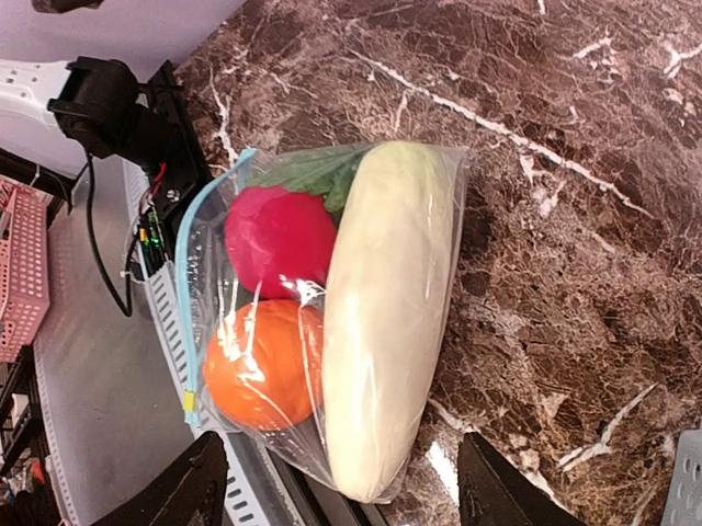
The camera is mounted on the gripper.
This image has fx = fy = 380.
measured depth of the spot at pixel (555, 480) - 16.2 cm
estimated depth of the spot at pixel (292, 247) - 20.4 cm
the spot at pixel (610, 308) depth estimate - 17.2 cm
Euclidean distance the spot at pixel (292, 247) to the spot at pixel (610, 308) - 18.3 cm
